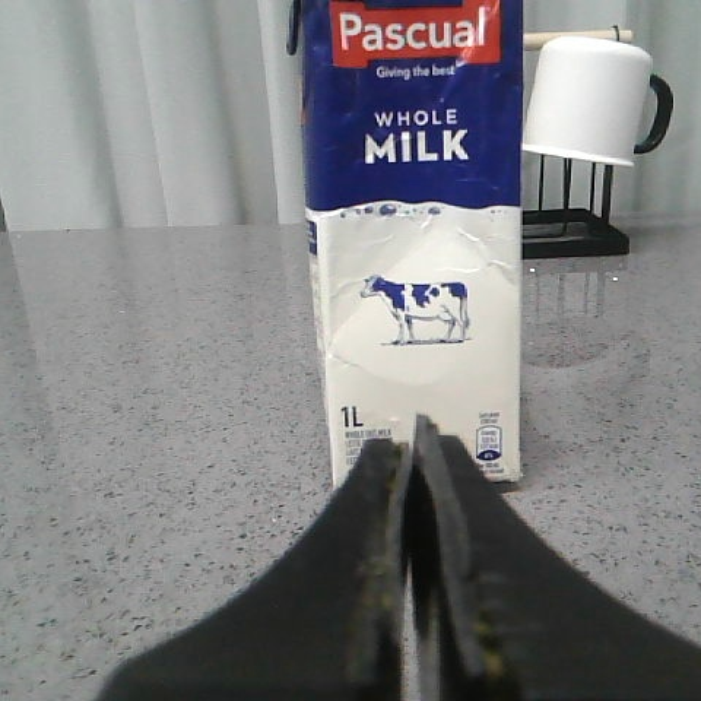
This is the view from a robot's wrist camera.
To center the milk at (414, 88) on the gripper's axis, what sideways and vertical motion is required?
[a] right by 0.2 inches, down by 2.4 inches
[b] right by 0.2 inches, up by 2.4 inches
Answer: [b] right by 0.2 inches, up by 2.4 inches
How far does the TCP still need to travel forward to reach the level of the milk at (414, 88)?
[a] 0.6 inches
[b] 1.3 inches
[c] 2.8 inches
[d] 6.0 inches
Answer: [d] 6.0 inches
